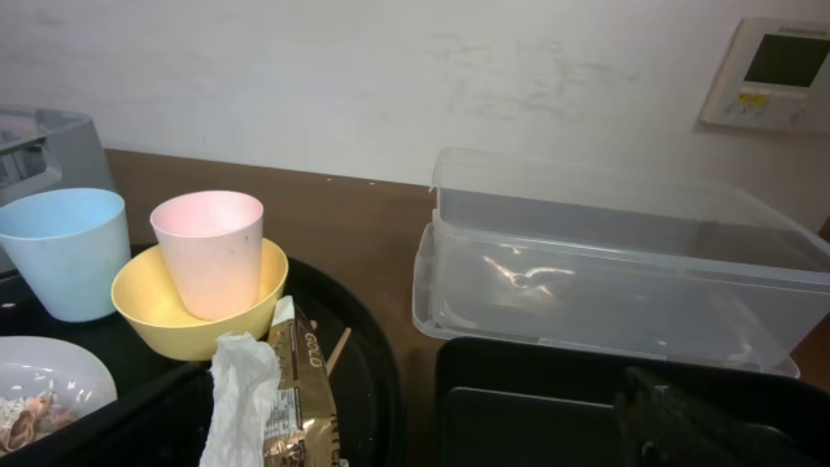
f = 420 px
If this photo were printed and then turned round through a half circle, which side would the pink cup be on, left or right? right
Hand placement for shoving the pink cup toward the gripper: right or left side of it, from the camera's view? left
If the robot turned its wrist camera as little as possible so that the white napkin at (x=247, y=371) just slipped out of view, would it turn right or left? right
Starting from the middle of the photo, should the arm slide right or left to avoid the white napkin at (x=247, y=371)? right
